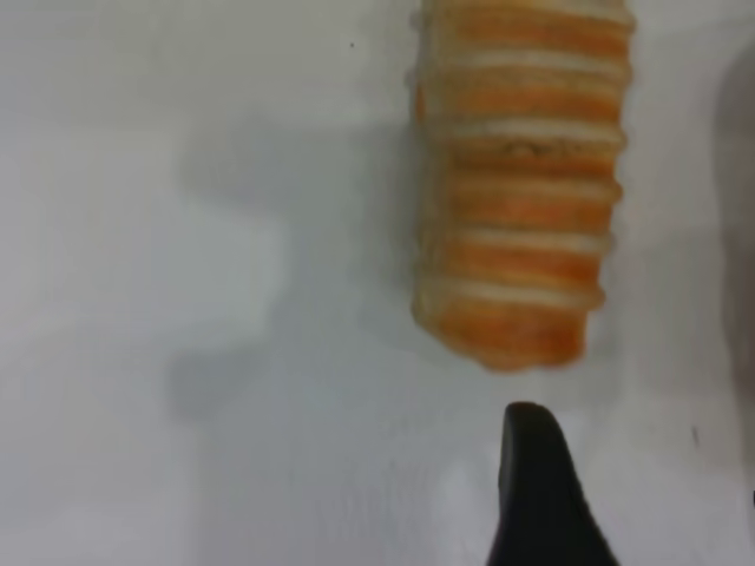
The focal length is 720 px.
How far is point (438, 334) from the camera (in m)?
0.220
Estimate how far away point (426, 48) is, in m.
0.224
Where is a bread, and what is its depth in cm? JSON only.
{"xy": [525, 79], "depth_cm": 20.2}
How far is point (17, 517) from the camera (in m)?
0.240
